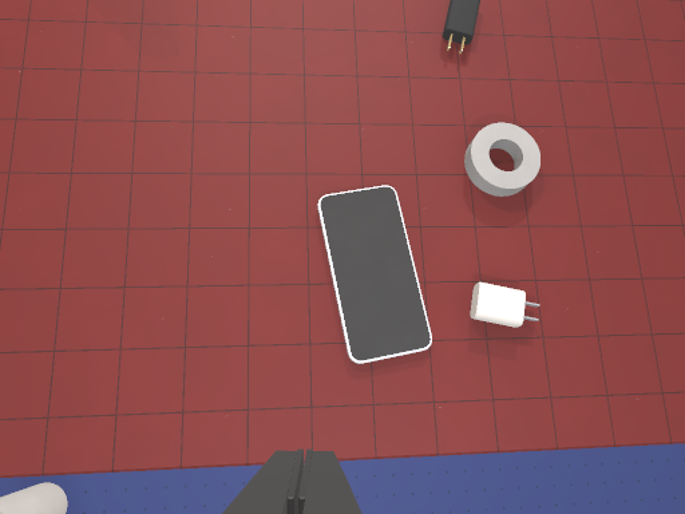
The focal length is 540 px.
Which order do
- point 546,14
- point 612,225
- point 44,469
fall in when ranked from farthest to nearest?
point 546,14, point 612,225, point 44,469

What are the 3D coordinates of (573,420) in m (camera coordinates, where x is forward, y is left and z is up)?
(0.452, -0.194, -0.138)

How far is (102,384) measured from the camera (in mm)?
424

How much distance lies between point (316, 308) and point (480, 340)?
144 mm

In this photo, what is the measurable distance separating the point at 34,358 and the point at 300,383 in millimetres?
211

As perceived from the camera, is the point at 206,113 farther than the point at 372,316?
Yes

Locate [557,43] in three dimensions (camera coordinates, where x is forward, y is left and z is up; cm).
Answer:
(54.8, -21.9, 21.8)

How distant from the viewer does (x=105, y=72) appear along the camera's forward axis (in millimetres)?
491

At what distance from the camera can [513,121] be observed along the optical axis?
520mm

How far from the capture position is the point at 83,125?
477mm

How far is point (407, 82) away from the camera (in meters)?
0.520

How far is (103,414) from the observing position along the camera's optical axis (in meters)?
0.418

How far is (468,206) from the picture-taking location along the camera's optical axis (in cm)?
49.3

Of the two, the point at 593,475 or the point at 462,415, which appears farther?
the point at 593,475

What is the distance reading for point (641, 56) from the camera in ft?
1.817

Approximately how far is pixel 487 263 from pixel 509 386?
108 mm

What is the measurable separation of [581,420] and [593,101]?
0.308 m
